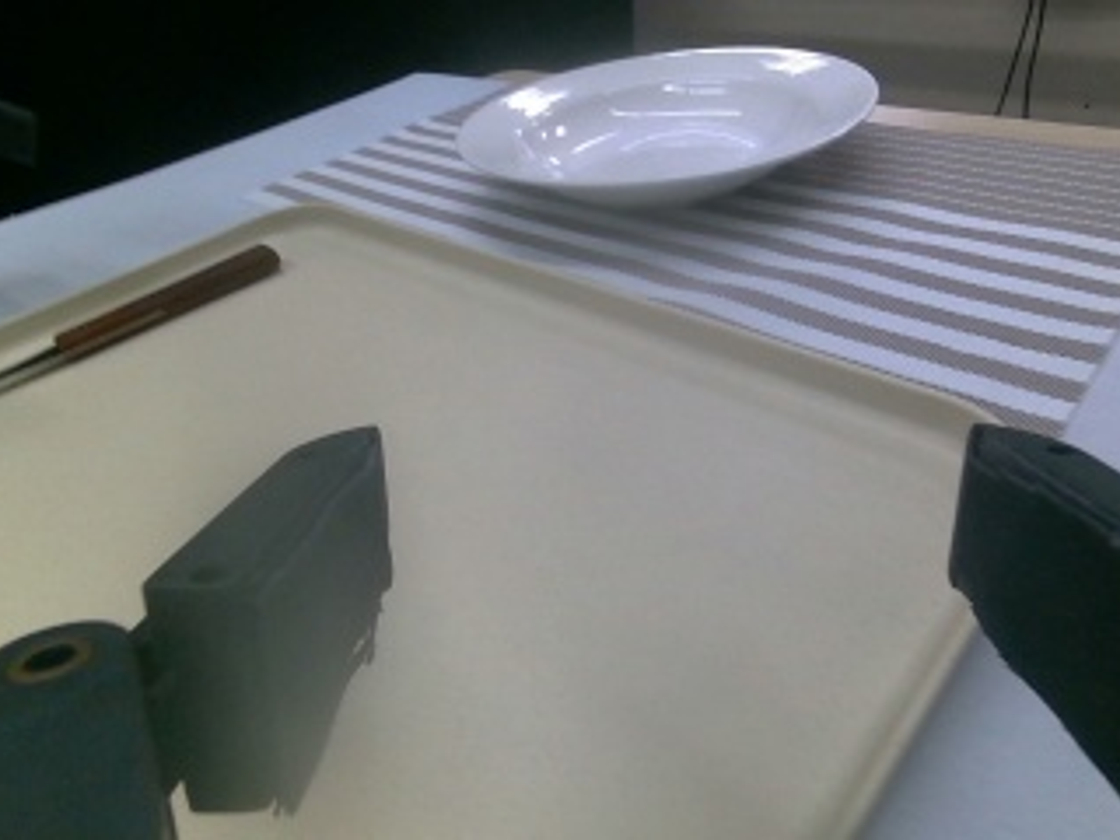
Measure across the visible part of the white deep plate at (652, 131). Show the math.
Real span ~ 19.4 cm
Opposite edges: (472, 161), (876, 94)
Span in pixels = sqrt((876 - 472)**2 + (161 - 94)**2) = 410 px
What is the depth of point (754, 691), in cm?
15.9
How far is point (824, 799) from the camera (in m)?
0.14
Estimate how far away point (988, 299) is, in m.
0.27
